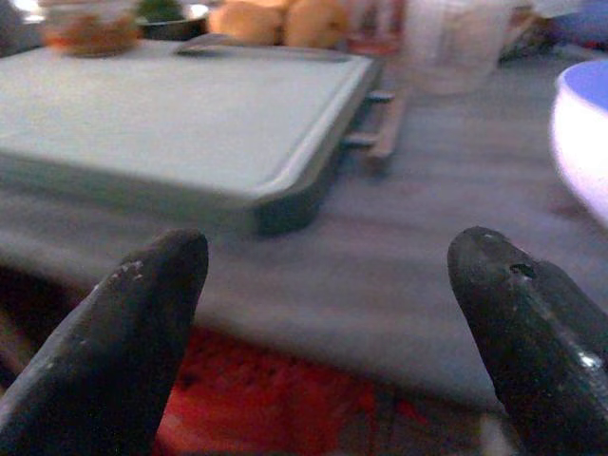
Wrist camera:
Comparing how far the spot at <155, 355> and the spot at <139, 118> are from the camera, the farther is the spot at <139, 118>.
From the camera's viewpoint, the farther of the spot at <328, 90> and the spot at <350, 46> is the spot at <350, 46>.
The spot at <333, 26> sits 43.0 cm from the camera.
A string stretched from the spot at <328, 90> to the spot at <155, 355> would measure 25.6 cm.
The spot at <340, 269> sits 16.5 cm from the camera.
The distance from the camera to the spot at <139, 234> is 18.4 cm.
